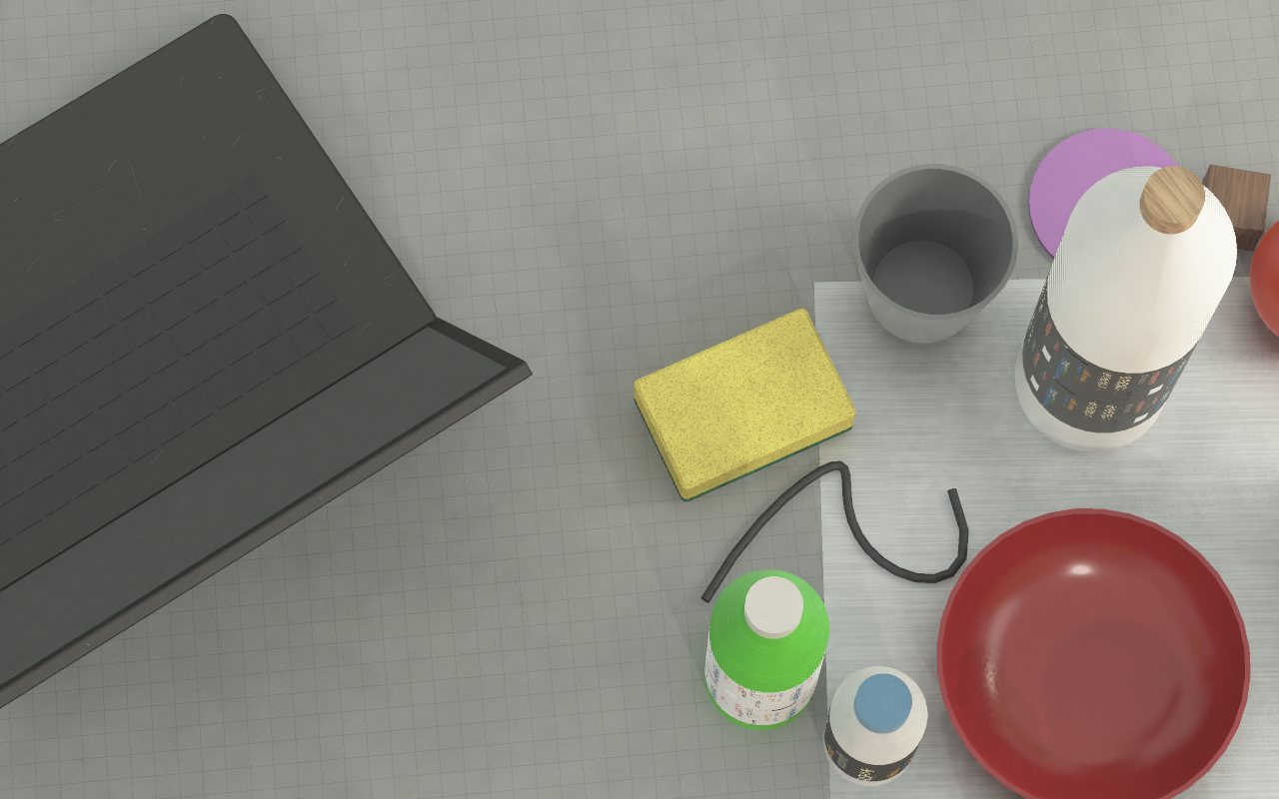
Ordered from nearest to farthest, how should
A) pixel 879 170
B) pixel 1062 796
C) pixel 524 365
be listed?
pixel 524 365 < pixel 1062 796 < pixel 879 170

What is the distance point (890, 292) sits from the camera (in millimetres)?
2005

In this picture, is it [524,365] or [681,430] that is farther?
[681,430]

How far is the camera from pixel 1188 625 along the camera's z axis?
6.361 ft

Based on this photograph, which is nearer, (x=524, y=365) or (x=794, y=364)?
(x=524, y=365)

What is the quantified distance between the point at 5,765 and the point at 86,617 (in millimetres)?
188

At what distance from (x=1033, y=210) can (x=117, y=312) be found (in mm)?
534

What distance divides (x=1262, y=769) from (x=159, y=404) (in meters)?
0.654

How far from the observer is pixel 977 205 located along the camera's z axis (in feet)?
6.415

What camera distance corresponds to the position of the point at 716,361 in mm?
1963

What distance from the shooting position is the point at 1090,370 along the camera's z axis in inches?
72.67

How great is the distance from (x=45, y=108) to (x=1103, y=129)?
2.041 feet

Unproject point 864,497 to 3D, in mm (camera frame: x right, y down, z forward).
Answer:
(128, 56, 1974)

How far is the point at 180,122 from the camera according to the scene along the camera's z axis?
79.66 inches

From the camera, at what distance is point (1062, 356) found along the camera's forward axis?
185.8 cm

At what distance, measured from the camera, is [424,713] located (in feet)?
6.354

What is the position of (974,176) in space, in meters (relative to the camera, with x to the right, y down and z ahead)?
(0.187, -0.125, 1.937)
